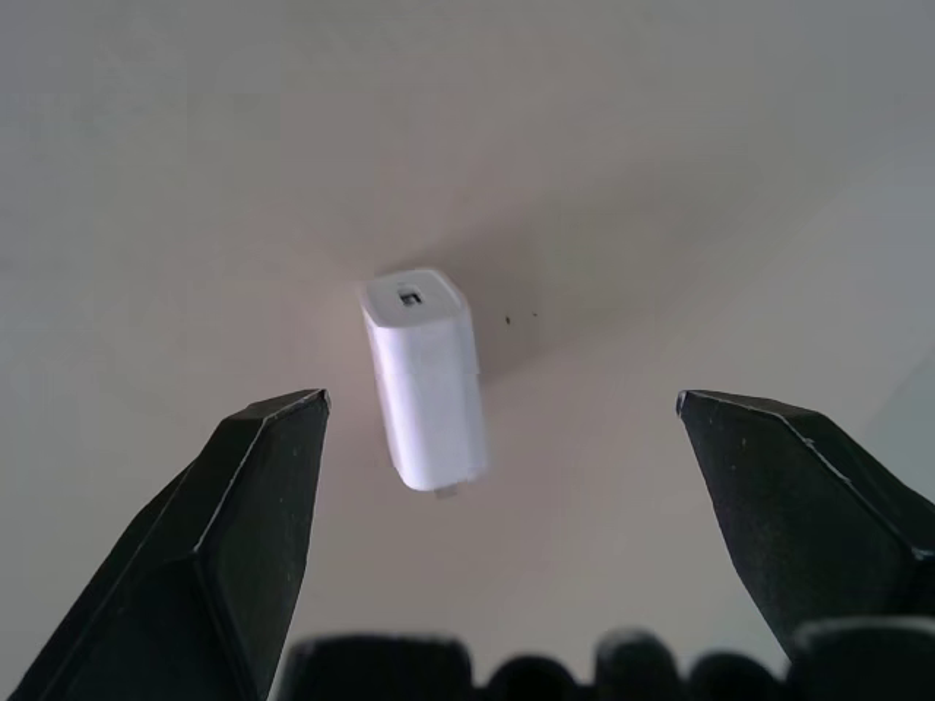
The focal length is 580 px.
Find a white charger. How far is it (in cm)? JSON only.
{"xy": [417, 314], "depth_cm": 13.8}
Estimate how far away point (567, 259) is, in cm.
18.0
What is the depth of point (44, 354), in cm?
13.7
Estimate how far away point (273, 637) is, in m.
0.075
